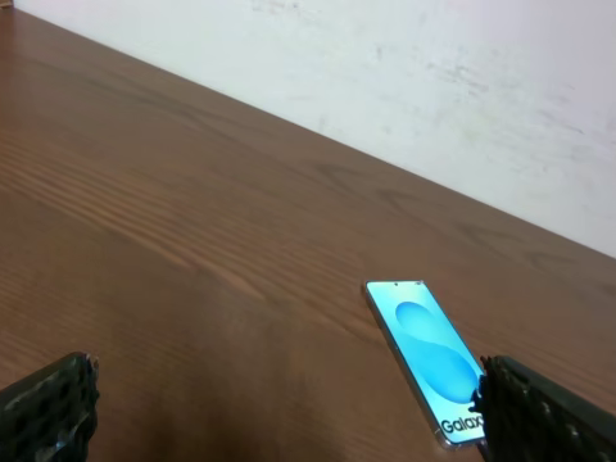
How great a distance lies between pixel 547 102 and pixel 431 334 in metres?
0.37

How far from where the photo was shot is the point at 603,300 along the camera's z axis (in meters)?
0.52

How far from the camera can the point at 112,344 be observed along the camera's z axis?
9.91 inches

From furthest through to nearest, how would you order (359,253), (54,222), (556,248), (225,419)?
1. (556,248)
2. (359,253)
3. (54,222)
4. (225,419)

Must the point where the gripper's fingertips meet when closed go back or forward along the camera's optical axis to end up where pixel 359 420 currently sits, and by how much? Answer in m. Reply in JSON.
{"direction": "forward", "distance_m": 0.179}

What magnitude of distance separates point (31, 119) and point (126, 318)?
0.26 meters

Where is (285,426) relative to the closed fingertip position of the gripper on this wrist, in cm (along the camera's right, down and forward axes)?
(-0.8, 8.5, 15.7)

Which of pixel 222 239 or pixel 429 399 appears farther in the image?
pixel 222 239

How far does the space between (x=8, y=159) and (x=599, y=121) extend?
66.4 centimetres

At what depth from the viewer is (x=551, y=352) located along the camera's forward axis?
0.41 meters

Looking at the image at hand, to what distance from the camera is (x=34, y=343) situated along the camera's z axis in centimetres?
23.5

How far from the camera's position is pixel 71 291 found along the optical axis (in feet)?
0.88

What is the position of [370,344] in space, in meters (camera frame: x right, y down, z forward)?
(0.048, 0.089, 0.330)

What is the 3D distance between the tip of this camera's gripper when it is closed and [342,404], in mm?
203

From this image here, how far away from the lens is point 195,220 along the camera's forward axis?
36.9cm

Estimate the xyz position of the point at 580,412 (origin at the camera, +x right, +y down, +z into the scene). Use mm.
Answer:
(44, 30, 69)

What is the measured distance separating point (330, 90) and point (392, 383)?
412 millimetres

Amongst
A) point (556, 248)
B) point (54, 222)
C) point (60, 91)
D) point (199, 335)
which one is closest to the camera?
point (199, 335)

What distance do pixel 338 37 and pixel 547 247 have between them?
400mm

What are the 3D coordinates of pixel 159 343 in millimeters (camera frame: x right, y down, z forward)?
(-96, 73, 264)

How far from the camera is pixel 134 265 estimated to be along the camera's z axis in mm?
306

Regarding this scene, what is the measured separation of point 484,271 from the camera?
18.82 inches

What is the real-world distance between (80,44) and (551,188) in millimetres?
695

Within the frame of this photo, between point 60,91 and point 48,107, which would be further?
point 60,91

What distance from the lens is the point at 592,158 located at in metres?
0.57

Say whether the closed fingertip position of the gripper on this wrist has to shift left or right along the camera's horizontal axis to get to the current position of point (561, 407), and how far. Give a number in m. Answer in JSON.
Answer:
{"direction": "right", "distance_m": 0.048}
